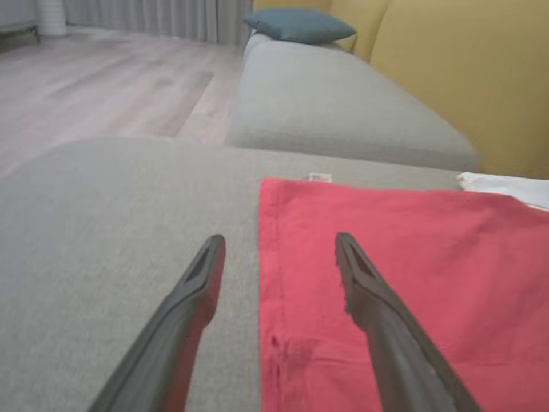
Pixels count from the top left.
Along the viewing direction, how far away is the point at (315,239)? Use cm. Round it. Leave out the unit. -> 23
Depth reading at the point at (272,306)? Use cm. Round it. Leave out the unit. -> 18
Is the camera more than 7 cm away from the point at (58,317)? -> Yes.
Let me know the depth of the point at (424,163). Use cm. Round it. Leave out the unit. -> 58
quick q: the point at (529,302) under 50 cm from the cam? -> Yes.
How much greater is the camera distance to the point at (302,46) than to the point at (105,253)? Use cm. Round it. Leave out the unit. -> 113
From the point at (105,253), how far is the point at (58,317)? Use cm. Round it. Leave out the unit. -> 5
